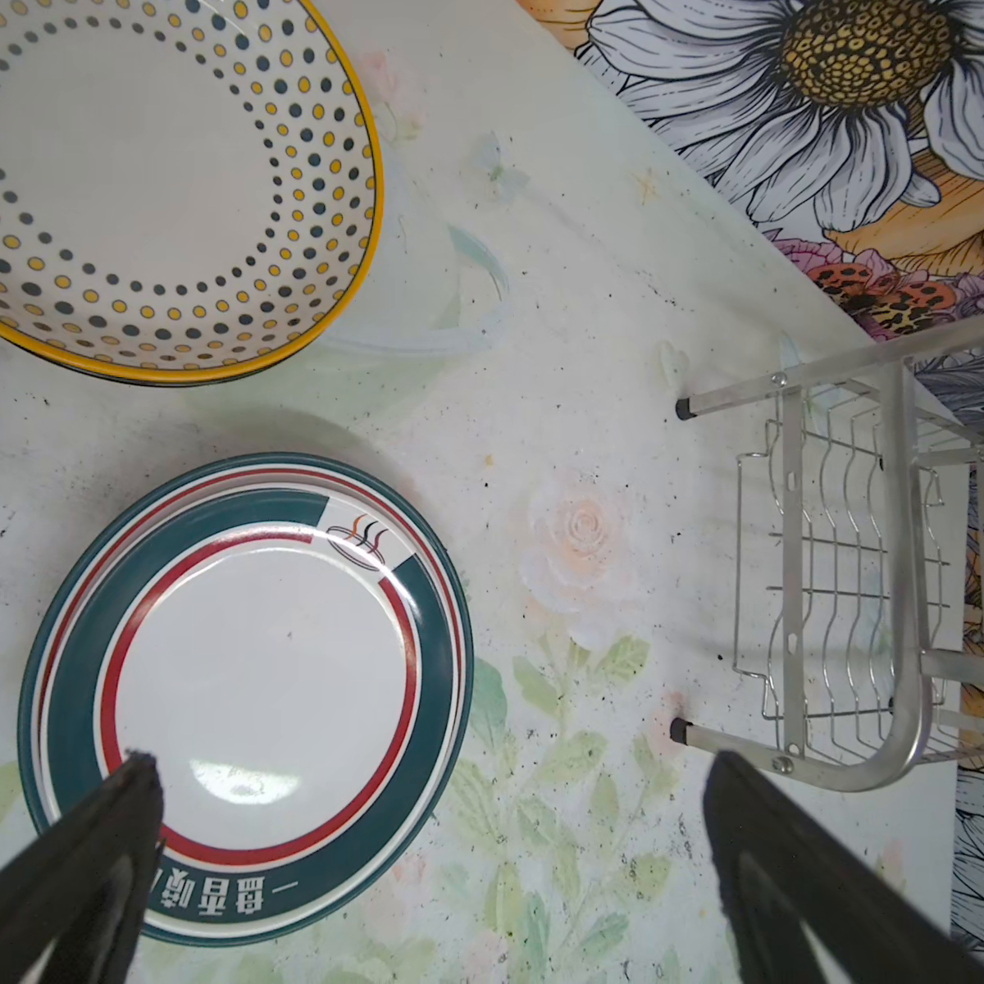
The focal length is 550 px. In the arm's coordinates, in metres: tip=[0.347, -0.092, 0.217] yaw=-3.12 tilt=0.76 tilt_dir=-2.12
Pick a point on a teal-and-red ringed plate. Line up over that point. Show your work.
Teal-and-red ringed plate: pixel (250, 689)
Where the gripper would land: (245, 648)
Error right in the picture ≈ 0.004 m
Error up in the picture ≈ -0.017 m
Picture right, in the arm's axes = (cos(yaw), sin(yaw)) = (cos(-3.12), sin(-3.12)) = (-1.000, -0.022)
Picture up, in the arm's axes = (-sin(yaw), cos(yaw)) = (0.022, -1.000)
Move = error right × picture right + error up × picture up = 0.004 × (-1.000, -0.022) + (-0.017) × (0.022, -1.000) = (-0.004, 0.017) m
New position = tip + move = (0.347, -0.092) + (-0.004, 0.017) = (0.343, -0.075) m
Length of the move = √((-0.004)² + 0.017²) = 0.017 m
Lined up already (within 0.02 m)? 0.017 < 0.02, so yes
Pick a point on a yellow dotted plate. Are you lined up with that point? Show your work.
Yellow dotted plate: pixel (88, 178)
Where the gripper would land: (245, 648)
Error right in the picture ≈ -0.076 m
Error up in the picture ≈ 0.191 m
Picture right, in the arm's axes = (cos(yaw), sin(yaw)) = (cos(-3.12), sin(-3.12)) = (-1.000, -0.022)
Picture up, in the arm's axes = (-sin(yaw), cos(yaw)) = (0.022, -1.000)
Move = error right × picture right + error up × picture up = -0.076 × (-1.000, -0.022) + 0.191 × (0.022, -1.000) = (0.080, -0.189) m
New position = tip + move = (0.347, -0.092) + (0.080, -0.189) = (0.427, -0.281) m
Length of the move = √(0.080² + (-0.189)²) = 0.205 m
Lined up (within 0.02 m)? 0.205 ≥ 0.02, so no
